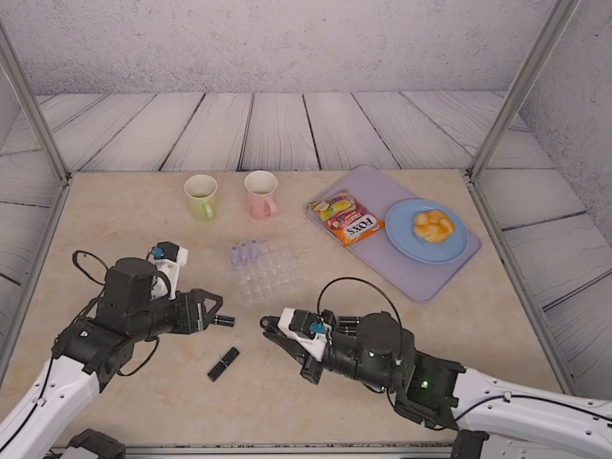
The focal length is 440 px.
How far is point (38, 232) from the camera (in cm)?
116.2
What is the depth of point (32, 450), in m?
0.455
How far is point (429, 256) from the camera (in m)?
1.027
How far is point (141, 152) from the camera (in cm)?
122.5
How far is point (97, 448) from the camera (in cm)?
65.0
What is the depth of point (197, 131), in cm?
116.6
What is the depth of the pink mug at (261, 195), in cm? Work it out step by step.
True size ≈ 12.8 cm
Endpoints: (261, 169), (261, 221)
Apparent size = 221 - 169 = 52 px
Distance from the camera = focal length × true size / apparent size = 440 × 12.8 / 52 = 108.3 cm
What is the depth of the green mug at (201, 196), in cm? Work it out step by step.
True size ≈ 12.5 cm
Endpoints: (201, 172), (201, 221)
Apparent size = 221 - 172 = 49 px
Distance from the camera = focal length × true size / apparent size = 440 × 12.5 / 49 = 112.2 cm
